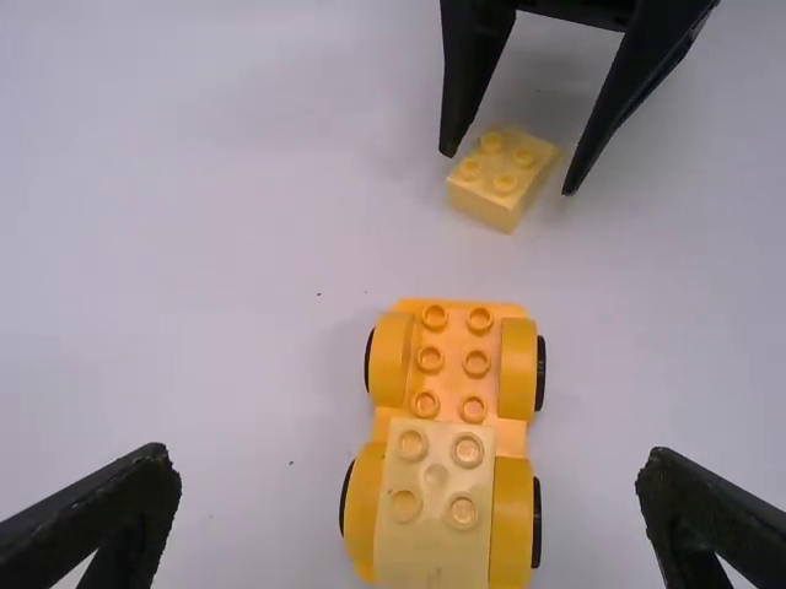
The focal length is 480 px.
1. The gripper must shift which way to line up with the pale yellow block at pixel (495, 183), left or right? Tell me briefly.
My answer: right.
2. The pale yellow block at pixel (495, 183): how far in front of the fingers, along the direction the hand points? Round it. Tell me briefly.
Estimated 5in.
